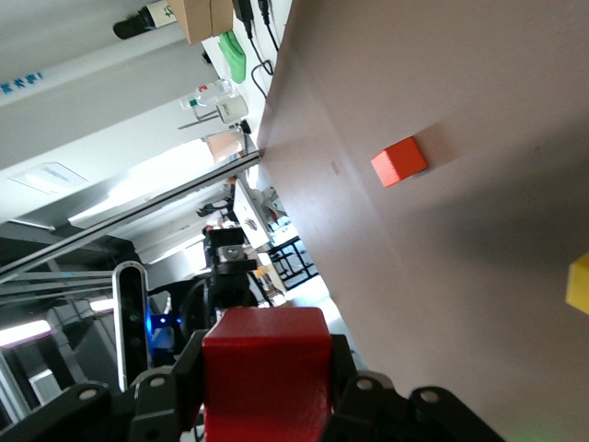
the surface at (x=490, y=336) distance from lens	21.6 inches
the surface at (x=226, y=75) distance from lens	54.3 inches
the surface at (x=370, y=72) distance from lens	20.4 inches
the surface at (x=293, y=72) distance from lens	30.5 inches
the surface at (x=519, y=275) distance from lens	17.0 inches
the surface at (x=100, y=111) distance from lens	100.1 inches
